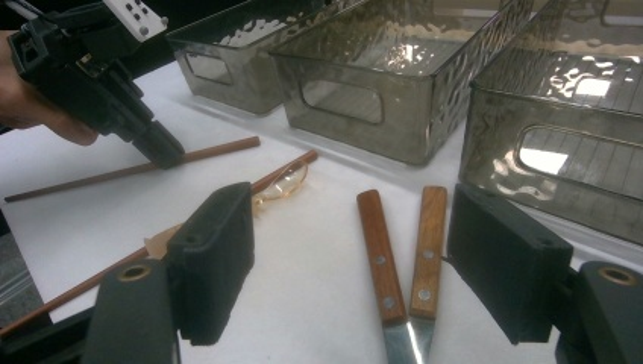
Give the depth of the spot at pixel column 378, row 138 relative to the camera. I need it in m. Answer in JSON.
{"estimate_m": 0.266}
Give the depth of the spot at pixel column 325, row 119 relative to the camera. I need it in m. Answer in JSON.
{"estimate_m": 0.294}
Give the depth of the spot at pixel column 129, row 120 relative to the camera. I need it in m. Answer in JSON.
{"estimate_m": 0.273}
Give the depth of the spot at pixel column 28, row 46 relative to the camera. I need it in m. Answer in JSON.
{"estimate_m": 0.218}
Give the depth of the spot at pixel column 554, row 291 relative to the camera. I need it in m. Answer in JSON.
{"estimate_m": 0.068}
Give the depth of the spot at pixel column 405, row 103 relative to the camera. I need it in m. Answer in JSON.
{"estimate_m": 0.228}
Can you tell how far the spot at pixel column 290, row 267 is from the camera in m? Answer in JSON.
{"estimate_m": 0.209}
